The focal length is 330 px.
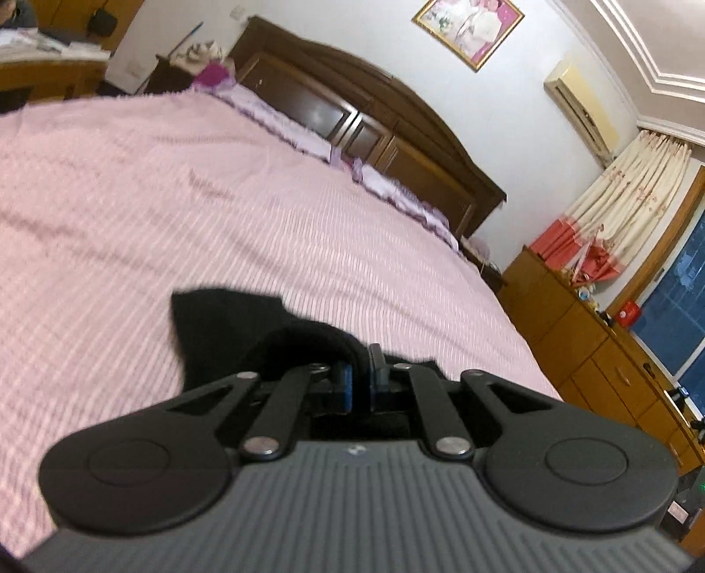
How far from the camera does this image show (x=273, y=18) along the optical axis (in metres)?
1.633

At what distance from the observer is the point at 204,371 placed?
248 millimetres

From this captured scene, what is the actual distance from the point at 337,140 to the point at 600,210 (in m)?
2.128

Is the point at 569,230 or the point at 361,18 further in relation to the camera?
the point at 569,230

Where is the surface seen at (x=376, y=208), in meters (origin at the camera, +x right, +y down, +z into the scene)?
(0.076, -0.257, 1.306)

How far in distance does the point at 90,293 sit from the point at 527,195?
270.0cm

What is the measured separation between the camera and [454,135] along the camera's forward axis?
204.3cm

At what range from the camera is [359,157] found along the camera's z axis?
6.454 ft

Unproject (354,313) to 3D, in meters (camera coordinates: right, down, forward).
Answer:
(-0.005, 0.061, 0.494)

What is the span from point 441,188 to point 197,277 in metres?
2.061

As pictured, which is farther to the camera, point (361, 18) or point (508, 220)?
point (508, 220)

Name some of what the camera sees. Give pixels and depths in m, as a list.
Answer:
- pink bedspread (264, 211): 0.605 m

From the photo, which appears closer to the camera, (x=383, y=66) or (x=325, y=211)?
(x=325, y=211)

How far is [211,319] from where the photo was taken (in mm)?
301

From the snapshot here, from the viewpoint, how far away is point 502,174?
7.328 ft

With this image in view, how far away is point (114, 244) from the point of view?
28.0cm

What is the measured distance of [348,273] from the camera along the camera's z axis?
583 mm

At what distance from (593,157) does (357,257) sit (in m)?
2.647
